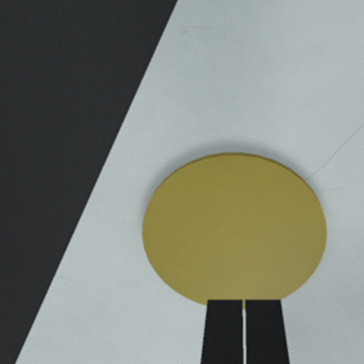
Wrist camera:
Determine whether pixel (338, 130) or the coaster at pixel (234, 229) is closer to the camera. -> Pixel (338, 130).
Determine whether pixel (308, 105) or pixel (50, 171) is closer to the camera. -> Pixel (308, 105).
Determine whether pixel (11, 339) or pixel (70, 46) is closer to the camera. -> Pixel (70, 46).
Determine whether pixel (74, 356) or pixel (298, 297) is closer to the camera. -> Pixel (298, 297).
How far apart, point to point, are pixel (50, 171) and the coaster at pixel (234, 229) in inches? No need to be exact. -> 4 in.
How far apart are pixel (11, 339) and pixel (70, 46) in real space, point to point in inches? No need to be exact. -> 7 in.
